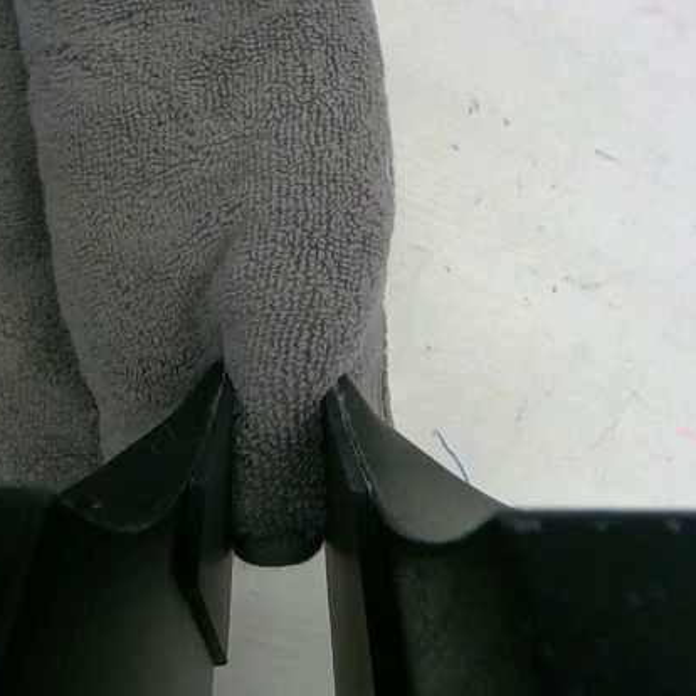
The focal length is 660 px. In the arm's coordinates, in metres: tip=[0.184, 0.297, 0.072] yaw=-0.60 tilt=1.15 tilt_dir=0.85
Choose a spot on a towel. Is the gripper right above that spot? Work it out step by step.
Towel: pixel (195, 128)
Going straight down, the gripper lands at: (279, 382)
Gap right in the image ≈ -0.022 m
Gap up in the image ≈ 0.054 m
Image right, in the arm's axes = (cos(yaw), sin(yaw)) = (cos(-0.60), sin(-0.60)) = (0.825, -0.565)
Image up, in the arm's axes = (-sin(yaw), cos(yaw)) = (0.565, 0.825)
Move = gap right · image right + gap up · image up = -0.022 · (0.825, -0.565) + 0.054 · (0.565, 0.825) = (0.012, 0.057) m
Target = tip + move = (0.184, 0.297) + (0.012, 0.057) = (0.196, 0.354) m
Distance to move = √(0.012² + 0.057²) = 0.058 m
Lined up (within 0.02 m)? 0.058 ≥ 0.02, so no
